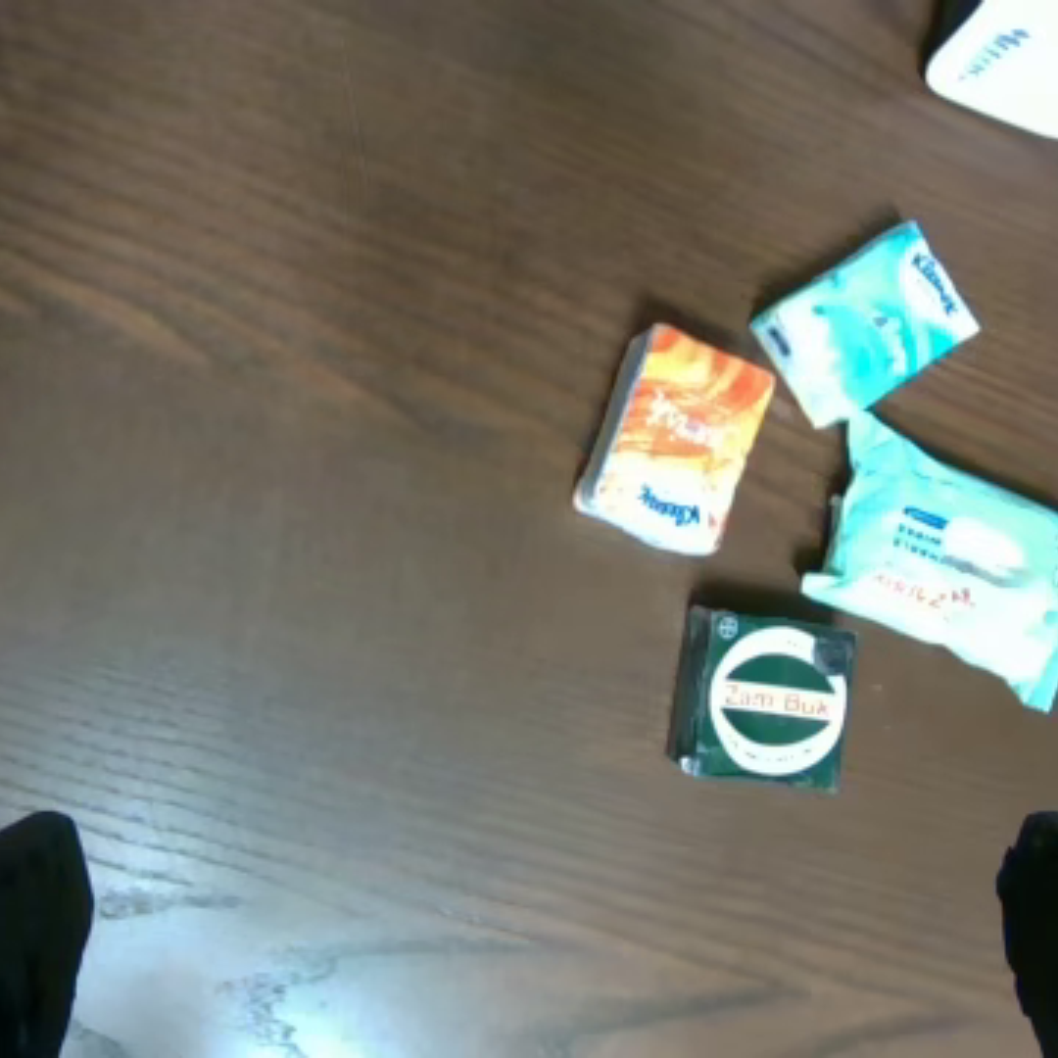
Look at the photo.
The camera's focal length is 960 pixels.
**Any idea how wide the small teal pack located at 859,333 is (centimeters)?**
5.1

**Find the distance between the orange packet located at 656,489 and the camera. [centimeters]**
34.9

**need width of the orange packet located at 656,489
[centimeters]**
5.5

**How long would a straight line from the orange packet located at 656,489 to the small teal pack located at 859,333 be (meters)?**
0.103

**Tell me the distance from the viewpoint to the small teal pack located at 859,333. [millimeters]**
367

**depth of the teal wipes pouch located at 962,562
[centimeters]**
37.0

